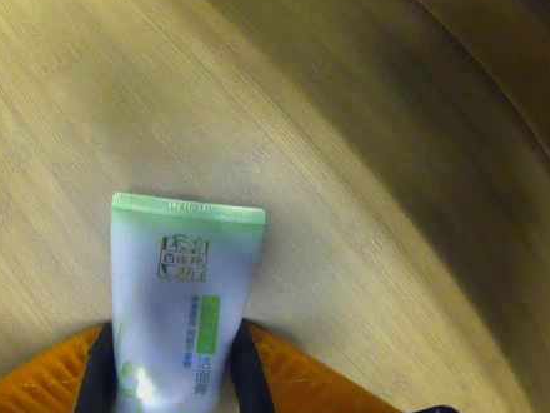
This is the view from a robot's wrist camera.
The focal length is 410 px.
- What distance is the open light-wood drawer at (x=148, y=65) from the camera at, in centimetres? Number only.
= 16.0
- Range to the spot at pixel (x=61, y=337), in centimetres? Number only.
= 13.8
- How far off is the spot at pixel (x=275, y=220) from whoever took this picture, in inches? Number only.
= 6.4
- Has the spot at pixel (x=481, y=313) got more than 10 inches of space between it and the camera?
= no
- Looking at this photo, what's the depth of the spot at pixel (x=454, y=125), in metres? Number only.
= 0.184
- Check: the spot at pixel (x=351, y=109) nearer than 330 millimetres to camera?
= yes
